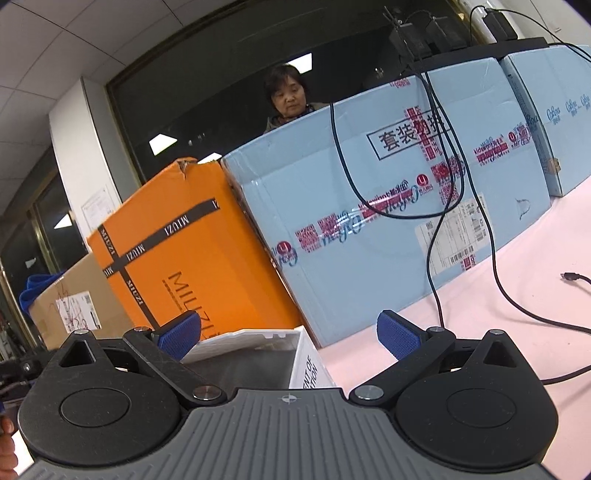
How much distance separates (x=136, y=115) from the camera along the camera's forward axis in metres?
2.056

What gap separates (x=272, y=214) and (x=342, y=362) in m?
0.193

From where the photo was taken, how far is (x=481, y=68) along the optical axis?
280mm

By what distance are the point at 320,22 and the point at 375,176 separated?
10.439 ft

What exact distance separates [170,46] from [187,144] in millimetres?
1087

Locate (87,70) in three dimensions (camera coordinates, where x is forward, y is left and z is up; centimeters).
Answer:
(141.0, 159.2, 141.0)

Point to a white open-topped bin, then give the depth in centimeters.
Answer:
(307, 364), 20.1 centimeters

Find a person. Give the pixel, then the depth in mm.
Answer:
(288, 96), 977 mm

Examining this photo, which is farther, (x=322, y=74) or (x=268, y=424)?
(x=322, y=74)

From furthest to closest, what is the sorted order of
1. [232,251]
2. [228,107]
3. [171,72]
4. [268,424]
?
[228,107] → [171,72] → [232,251] → [268,424]

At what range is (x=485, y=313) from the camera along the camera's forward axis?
234 mm

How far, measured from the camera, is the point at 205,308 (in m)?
0.306

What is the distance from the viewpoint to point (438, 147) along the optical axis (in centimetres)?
30.6

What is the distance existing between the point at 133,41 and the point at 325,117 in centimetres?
231.8

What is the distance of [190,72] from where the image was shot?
213.3 centimetres

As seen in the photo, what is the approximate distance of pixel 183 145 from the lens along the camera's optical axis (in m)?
2.623

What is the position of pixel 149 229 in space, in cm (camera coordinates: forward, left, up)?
(29.0, 15.9, 2.1)

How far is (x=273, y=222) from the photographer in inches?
12.76

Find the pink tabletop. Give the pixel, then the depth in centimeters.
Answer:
(499, 314), 21.8 centimeters

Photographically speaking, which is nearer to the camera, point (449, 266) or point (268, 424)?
point (268, 424)
